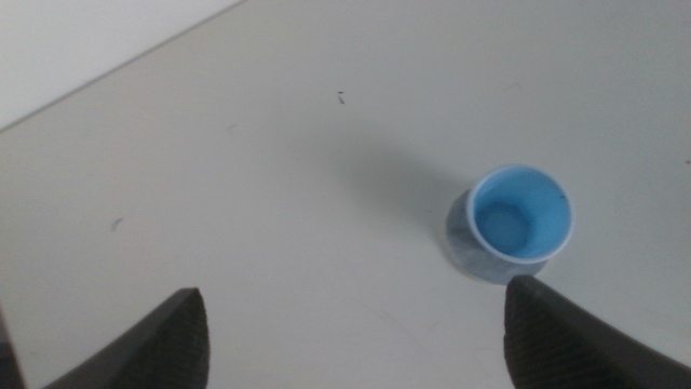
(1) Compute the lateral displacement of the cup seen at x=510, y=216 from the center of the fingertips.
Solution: Something like 139 millimeters right.
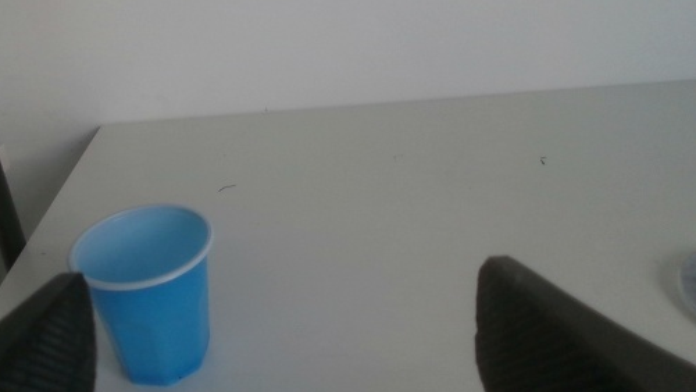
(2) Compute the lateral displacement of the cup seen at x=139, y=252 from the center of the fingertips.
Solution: Something like 81 millimeters left.
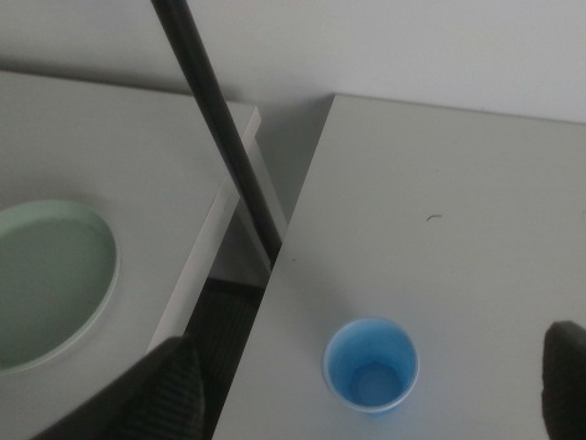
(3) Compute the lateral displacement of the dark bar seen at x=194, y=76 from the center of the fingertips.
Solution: Something like 124 millimeters left.
